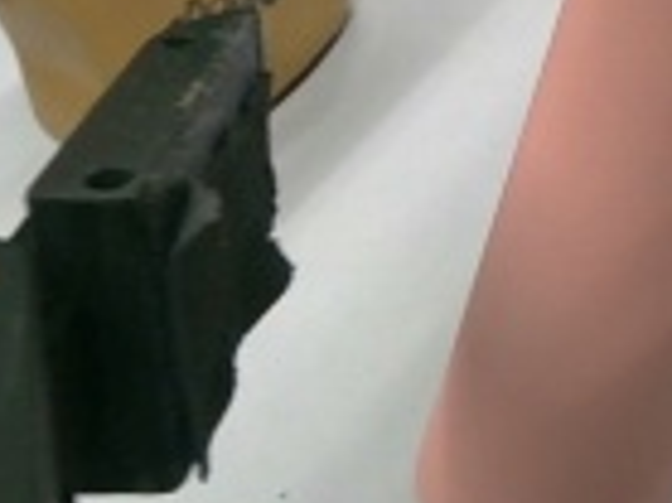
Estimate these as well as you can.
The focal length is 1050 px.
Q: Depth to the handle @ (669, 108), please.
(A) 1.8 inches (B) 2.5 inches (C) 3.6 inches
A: C
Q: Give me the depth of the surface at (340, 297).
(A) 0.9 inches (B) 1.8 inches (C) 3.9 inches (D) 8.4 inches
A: D
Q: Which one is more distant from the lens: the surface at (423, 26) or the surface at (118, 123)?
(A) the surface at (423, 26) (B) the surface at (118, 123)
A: A
